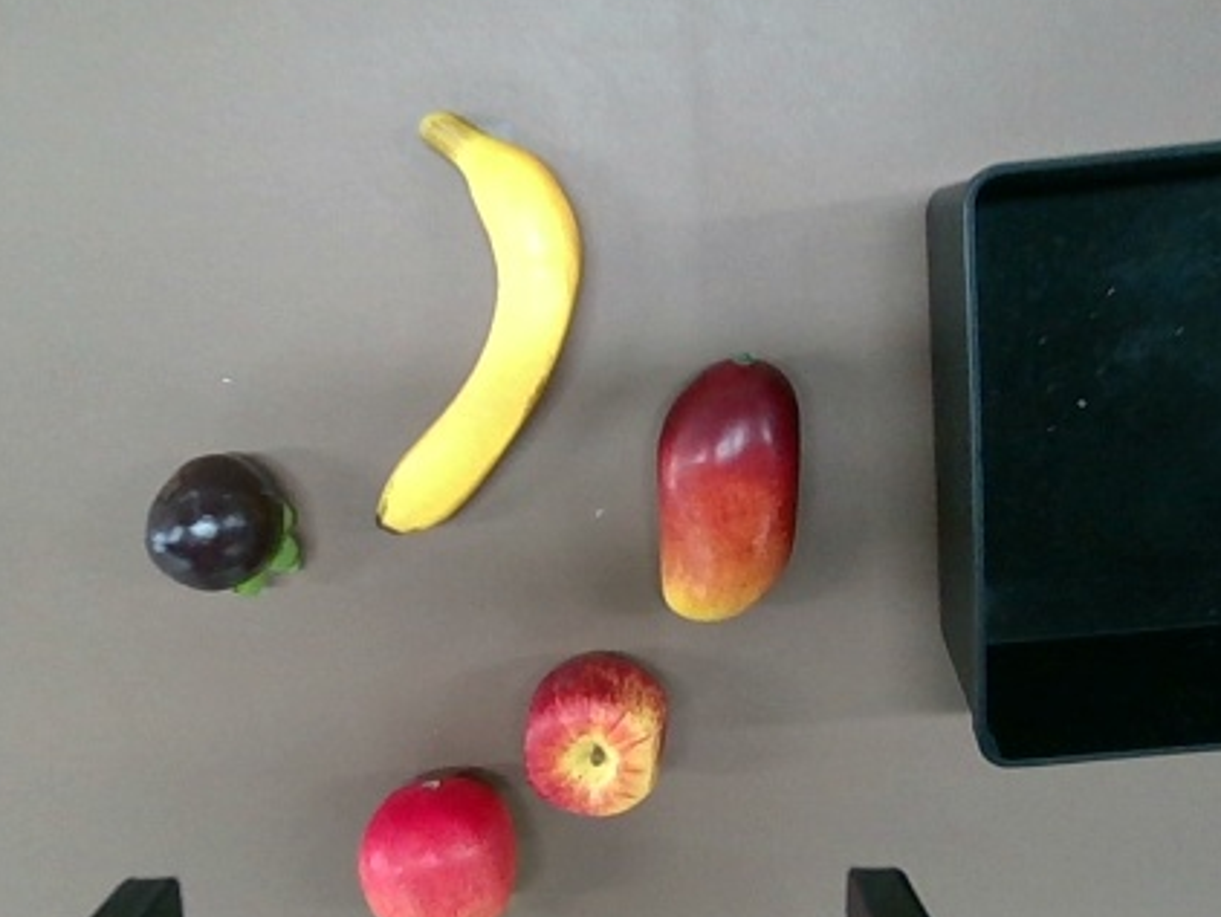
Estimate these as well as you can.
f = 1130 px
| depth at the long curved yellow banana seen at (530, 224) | 48.1 centimetres |
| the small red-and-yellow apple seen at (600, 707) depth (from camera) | 50.8 centimetres |
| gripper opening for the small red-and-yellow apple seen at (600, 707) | 6.4 centimetres |
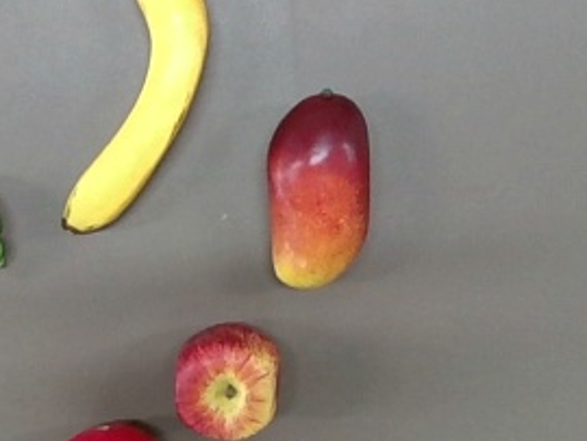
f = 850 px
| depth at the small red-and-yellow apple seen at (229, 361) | 51.0 centimetres |
